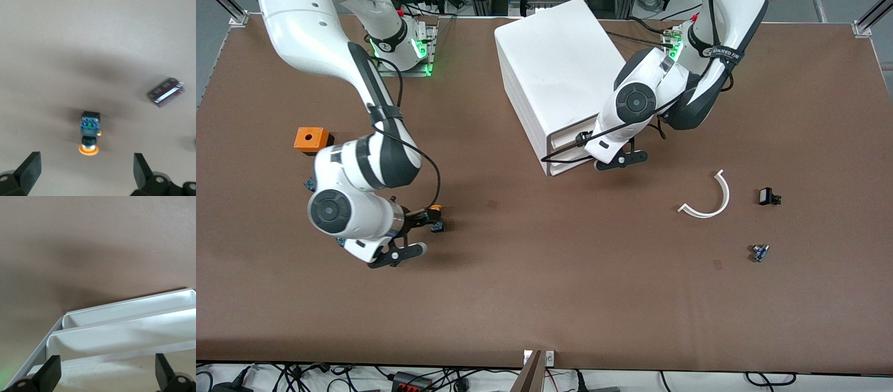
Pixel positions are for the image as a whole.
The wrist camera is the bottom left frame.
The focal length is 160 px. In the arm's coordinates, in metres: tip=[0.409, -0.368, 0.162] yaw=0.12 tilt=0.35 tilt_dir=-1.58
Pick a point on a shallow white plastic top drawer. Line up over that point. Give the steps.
Shallow white plastic top drawer: at (151, 359)
Where the gripper would land: (117, 292)
Gap right in the image ~ 0.045 m
Gap up in the image ~ -0.013 m
Image right, in the arm's axes = (cos(yaw), sin(yaw)) = (cos(0.12), sin(0.12)) = (0.993, 0.120)
Image up, in the arm's axes = (-sin(yaw), cos(yaw)) = (-0.120, 0.993)
Move = gap right * image right + gap up * image up = 0.045 * (0.993, 0.120) + (-0.013) * (-0.120, 0.993) = (0.046, -0.008) m
New position = tip + move = (0.409, -0.368) + (0.046, -0.008) = (0.455, -0.376) m
Distance to move = sqrt(0.046**2 + (-0.008)**2) = 0.047 m
Lined up already (within 0.02 m)? 0.047 >= 0.02, so no
